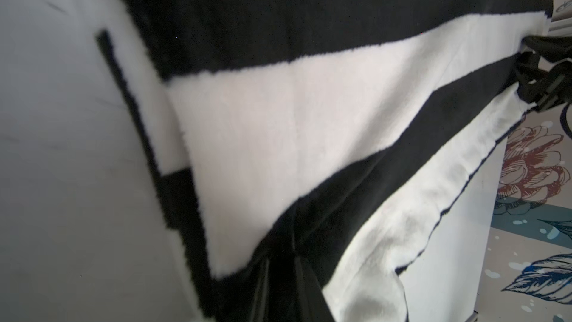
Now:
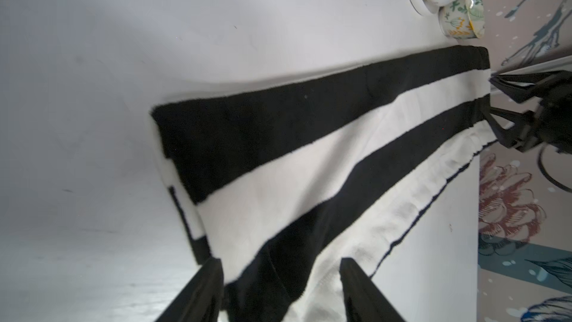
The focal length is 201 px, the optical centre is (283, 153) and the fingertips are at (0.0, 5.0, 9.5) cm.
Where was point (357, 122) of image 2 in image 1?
[439, 32]
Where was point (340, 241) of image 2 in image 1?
[391, 205]
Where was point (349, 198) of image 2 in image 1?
[408, 147]
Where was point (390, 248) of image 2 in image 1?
[440, 218]
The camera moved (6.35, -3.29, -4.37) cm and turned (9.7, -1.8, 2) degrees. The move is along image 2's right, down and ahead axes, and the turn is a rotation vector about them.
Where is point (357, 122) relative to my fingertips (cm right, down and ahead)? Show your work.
In image 1: (439, 32)
Lens distortion: small
Corrected for the turn = (439, 32) rotated by (-9.7, 1.8, -2) degrees = (432, 67)
Shift in x = 432 − 357 = 75 px
Pixels from centre = 432 − 283 = 149 px
Depth = (focal length × move right − pixels from centre × move ahead) / shift = (201 × 6.35 − 149 × (-4.37)) / 75 = (1276.35 − (-651.13)) / 75 = 1927.48 / 75 = 25.7 cm
Right of the camera ≈ 9.5 cm
Down from the camera ≈ -3.6 cm
From the fingertips = (right, down, depth) − fingertips = (9.5, -3.6, 25.7) − (0.0, 5.0, 9.5) = (9.5, -8.6, 16.2) cm
Between the fingers? no
